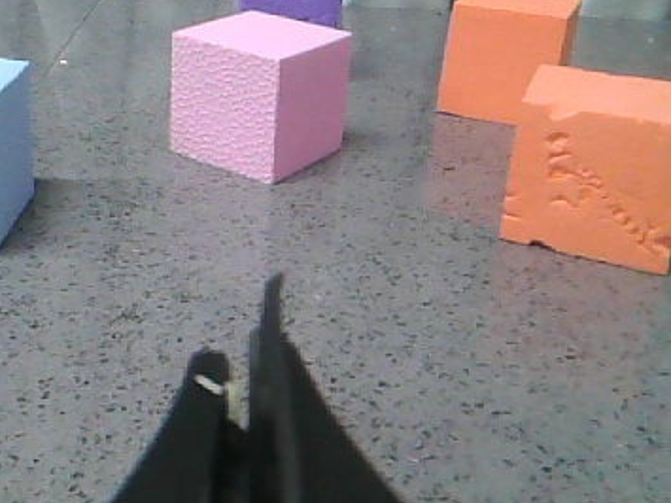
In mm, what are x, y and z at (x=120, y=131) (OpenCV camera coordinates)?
(-109, -60, 459)

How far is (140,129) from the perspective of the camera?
46.4 cm

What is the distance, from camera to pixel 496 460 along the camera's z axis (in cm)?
26.8

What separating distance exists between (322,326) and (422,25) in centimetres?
44.2

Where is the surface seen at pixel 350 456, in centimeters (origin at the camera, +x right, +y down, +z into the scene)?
(0.1, 1.9, 8.9)

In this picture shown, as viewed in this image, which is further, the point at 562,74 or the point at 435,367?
the point at 562,74

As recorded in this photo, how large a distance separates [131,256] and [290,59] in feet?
0.375

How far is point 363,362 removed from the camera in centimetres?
30.1

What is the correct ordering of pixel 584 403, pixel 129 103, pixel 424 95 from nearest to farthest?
pixel 584 403, pixel 129 103, pixel 424 95

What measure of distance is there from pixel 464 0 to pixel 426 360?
0.858ft

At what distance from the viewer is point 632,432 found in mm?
286

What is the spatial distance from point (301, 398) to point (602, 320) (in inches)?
10.18

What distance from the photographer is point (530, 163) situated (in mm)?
372

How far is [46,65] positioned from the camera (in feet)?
1.795

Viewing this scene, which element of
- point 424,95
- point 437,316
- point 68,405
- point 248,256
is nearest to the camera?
point 68,405

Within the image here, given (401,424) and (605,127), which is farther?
(605,127)

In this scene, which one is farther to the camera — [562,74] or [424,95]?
[424,95]

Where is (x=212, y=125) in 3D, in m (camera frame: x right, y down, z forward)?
(-0.056, -0.057, 0.421)

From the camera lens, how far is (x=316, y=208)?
0.399 metres

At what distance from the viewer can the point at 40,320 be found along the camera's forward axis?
11.94 inches

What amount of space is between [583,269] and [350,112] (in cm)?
18.5

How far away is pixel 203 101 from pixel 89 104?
0.333ft

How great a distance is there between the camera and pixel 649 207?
365 millimetres
